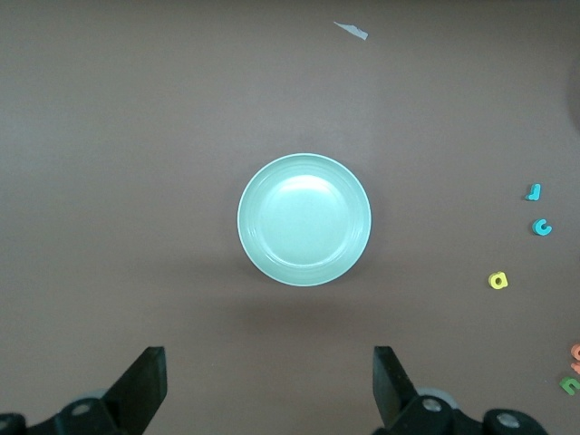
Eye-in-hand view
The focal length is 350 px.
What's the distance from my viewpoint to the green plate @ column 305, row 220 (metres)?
Approx. 0.540 metres
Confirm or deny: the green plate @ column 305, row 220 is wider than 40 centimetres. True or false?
False
